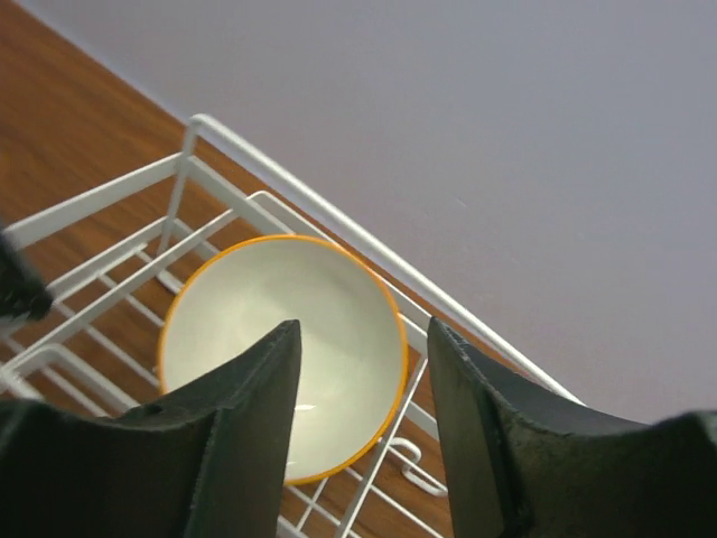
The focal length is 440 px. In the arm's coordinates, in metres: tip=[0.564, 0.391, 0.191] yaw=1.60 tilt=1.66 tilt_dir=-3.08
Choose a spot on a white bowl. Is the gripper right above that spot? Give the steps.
White bowl: at (272, 279)
Where the gripper would land: (249, 487)
Gap right in the image ≈ -0.026 m, after correcting for the viewing angle (in raw pixels, the point is right of the landing spot)
Gap up in the image ≈ 0.056 m
Image right, in the arm's axes = (cos(yaw), sin(yaw)) = (cos(1.60), sin(1.60)) = (-0.029, 1.000)
Image up, in the arm's axes = (-sin(yaw), cos(yaw)) = (-1.000, -0.029)
Move = gap right × image right + gap up × image up = -0.026 × (-0.029, 1.000) + 0.056 × (-1.000, -0.029) = (-0.055, -0.028) m
Goal = tip + move = (0.564, 0.391) + (-0.055, -0.028) = (0.509, 0.363) m
Distance to move = √((-0.055)² + (-0.028)²) = 0.062 m
Lined up (within 0.02 m)? 0.062 ≥ 0.02, so no
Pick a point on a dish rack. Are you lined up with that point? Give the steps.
Dish rack: at (262, 210)
Where the gripper would land: (249, 487)
Gap right in the image ≈ -0.040 m, after correcting for the viewing angle (in raw pixels, the point is right of the landing spot)
Gap up in the image ≈ 0.104 m
Image right, in the arm's axes = (cos(yaw), sin(yaw)) = (cos(1.60), sin(1.60)) = (-0.029, 1.000)
Image up, in the arm's axes = (-sin(yaw), cos(yaw)) = (-1.000, -0.029)
Move = gap right × image right + gap up × image up = -0.040 × (-0.029, 1.000) + 0.104 × (-1.000, -0.029) = (-0.103, -0.043) m
Goal = tip + move = (0.564, 0.391) + (-0.103, -0.043) = (0.461, 0.348) m
Distance to move = √((-0.103)² + (-0.043)²) = 0.112 m
Lined up (within 0.02 m)? 0.112 ≥ 0.02, so no
